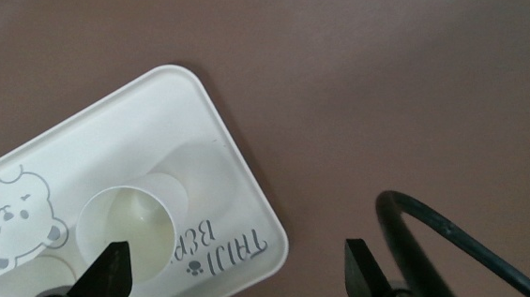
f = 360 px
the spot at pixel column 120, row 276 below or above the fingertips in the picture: Below.
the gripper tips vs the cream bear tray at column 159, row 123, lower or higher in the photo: Lower.
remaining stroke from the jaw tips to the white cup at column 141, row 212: 0.18 metres.
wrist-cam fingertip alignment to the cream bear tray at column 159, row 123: Left by 0.08 metres, up by 0.03 metres.
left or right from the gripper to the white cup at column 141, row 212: Left.
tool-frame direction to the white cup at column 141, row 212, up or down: Down.
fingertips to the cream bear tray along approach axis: 0.18 metres.
